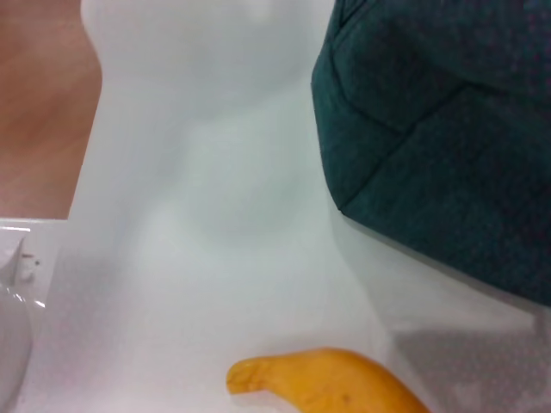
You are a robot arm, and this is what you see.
Give me the range from the camera to the surface at [219, 121]. No need to be exact.
Answer: 28 centimetres
How long would a straight line from the surface at [219, 121] to the surface at [212, 314] be? No need to be exact.
Answer: 10 centimetres
Could you estimate how far the surface at [163, 347] is from the camera? No need to be exact.
Answer: 23 centimetres
Depth to the surface at [170, 200], please. No need to be exact.
Answer: 26 centimetres
Calculate the distance from the surface at [139, 206] to the surface at [163, 347]. No need to be exact.
Answer: 7 centimetres
What is the distance between the camera and the surface at [123, 367]? No need to be exact.
Answer: 23 centimetres
Estimate the distance from the camera to the surface at [139, 206]. No need to be exact.
Answer: 25 centimetres
